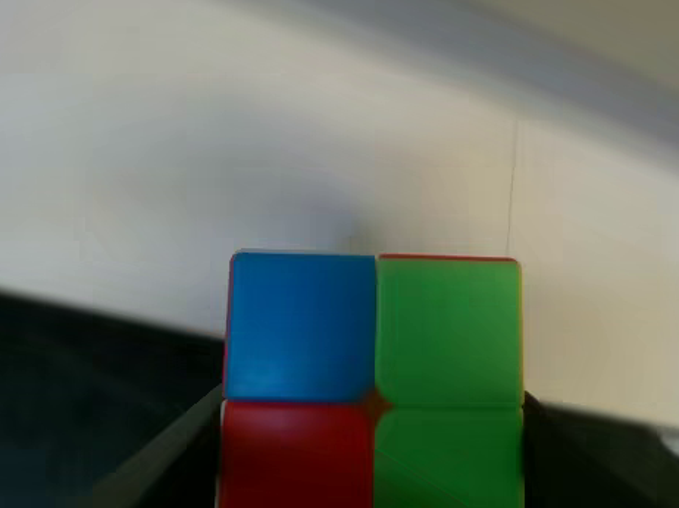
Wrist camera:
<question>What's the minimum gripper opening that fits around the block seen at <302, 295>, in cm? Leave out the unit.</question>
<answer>2.4</answer>
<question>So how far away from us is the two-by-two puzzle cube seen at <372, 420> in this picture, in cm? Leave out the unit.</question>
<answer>7.5</answer>
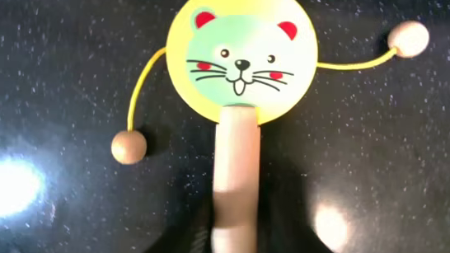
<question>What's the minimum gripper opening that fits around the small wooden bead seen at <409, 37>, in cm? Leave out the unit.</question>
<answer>1.1</answer>
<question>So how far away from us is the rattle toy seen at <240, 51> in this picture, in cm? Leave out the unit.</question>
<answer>8.6</answer>
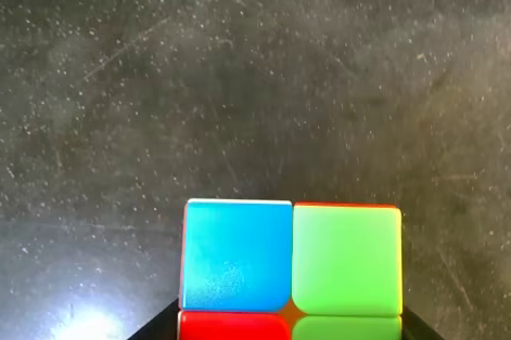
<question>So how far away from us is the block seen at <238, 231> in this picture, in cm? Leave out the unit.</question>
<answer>7.9</answer>
